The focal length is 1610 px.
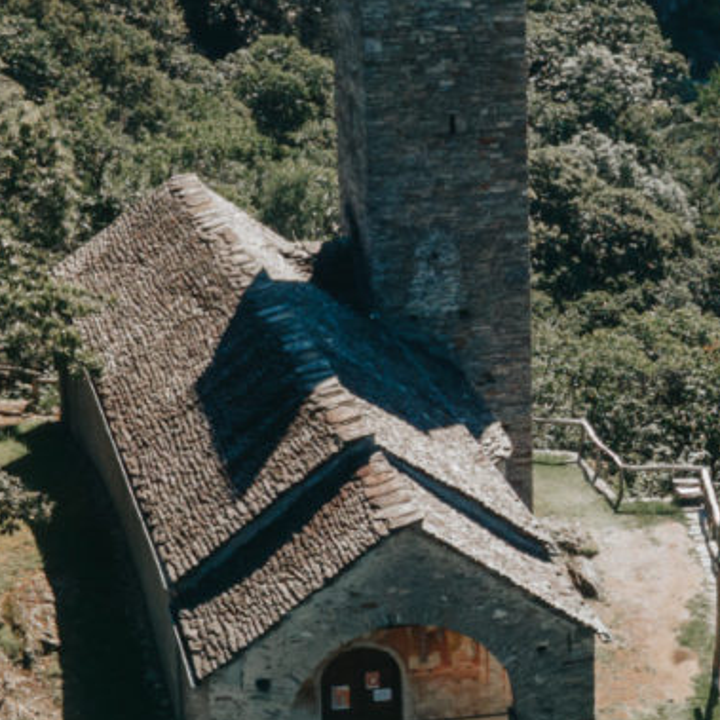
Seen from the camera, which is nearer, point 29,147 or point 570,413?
point 29,147

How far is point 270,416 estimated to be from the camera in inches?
1016

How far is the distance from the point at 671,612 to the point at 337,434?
10.0m

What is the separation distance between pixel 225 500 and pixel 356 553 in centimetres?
354

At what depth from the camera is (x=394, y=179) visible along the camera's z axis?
95.0ft

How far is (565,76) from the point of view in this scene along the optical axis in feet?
224

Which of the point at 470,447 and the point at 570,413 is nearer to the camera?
the point at 470,447

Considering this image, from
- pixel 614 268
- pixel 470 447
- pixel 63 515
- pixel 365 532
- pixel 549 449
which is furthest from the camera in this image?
pixel 614 268

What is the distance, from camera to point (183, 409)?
27.9 metres

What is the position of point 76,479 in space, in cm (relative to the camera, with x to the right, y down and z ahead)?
(-581, 246, 3379)

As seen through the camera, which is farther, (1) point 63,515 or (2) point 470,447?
(1) point 63,515

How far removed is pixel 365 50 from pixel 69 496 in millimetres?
11261

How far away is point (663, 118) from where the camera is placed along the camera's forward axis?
240ft

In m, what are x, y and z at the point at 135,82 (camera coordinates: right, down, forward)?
(-7.67, -9.54, 55.95)

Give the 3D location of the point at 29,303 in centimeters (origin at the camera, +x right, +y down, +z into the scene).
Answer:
(-538, -94, 2677)

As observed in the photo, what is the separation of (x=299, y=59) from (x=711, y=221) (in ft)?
58.2

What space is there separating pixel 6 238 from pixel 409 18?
308 inches

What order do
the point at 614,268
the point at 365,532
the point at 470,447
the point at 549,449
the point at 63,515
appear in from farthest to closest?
the point at 614,268, the point at 549,449, the point at 63,515, the point at 470,447, the point at 365,532

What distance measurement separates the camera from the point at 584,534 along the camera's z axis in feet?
111

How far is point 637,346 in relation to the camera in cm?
4230

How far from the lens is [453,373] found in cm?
3024

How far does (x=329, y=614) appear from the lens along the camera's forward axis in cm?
2233

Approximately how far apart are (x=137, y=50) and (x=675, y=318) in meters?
23.4
